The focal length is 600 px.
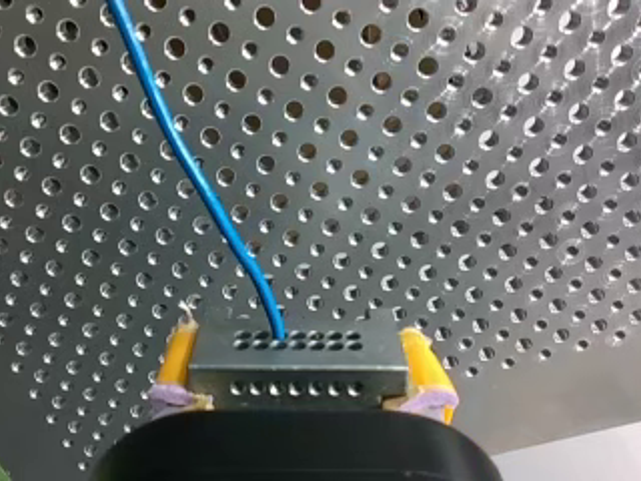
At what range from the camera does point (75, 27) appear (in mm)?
253

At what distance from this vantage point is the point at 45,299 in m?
0.310

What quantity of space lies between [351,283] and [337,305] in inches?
0.59

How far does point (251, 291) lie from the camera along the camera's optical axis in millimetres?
313

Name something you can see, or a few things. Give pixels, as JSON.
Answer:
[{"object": "blue cable", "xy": [195, 181]}]

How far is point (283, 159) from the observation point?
11.08 inches

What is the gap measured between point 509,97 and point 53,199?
0.709 feet

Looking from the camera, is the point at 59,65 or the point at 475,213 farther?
the point at 475,213

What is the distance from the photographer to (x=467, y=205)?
0.296 m

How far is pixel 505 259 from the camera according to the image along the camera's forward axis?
310mm

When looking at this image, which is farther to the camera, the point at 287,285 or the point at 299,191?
the point at 287,285

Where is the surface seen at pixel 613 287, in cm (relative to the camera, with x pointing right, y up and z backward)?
(15.1, -2.5, -32.1)

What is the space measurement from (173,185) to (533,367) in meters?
0.221

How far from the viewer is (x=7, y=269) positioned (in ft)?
0.988

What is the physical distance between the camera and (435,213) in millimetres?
302

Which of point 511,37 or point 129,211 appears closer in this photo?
point 511,37

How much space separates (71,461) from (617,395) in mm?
328

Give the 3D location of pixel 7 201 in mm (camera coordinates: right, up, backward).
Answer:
(-151, 19, -285)
